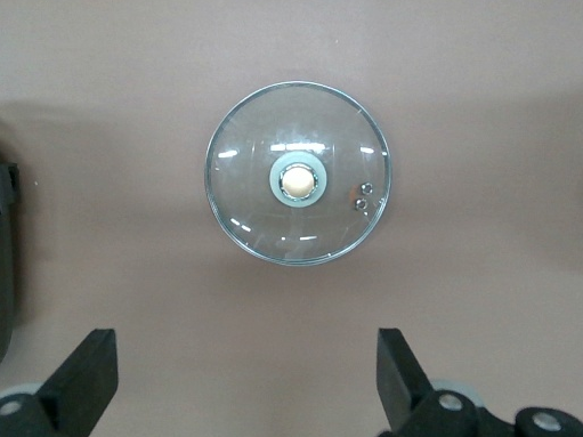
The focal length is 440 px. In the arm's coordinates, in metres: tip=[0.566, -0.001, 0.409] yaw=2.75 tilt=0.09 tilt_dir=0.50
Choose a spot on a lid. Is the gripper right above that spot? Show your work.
Lid: at (298, 175)
Where the gripper would land: (284, 177)
Error right in the image ~ 0.016 m
Error up in the image ~ 0.003 m
Image right, in the arm's axes = (cos(yaw), sin(yaw)) = (cos(2.75), sin(2.75)) = (-0.924, 0.382)
Image up, in the arm's axes = (-sin(yaw), cos(yaw)) = (-0.382, -0.924)
Move = error right * image right + error up * image up = 0.016 * (-0.924, 0.382) + 0.003 * (-0.382, -0.924) = (-0.016, 0.003) m
New position = tip + move = (0.566, -0.001) + (-0.016, 0.003) = (0.550, 0.002) m
Length of the move = sqrt((-0.016)**2 + 0.003**2) = 0.016 m
Lined up (within 0.02 m)? 0.016 < 0.02, so yes
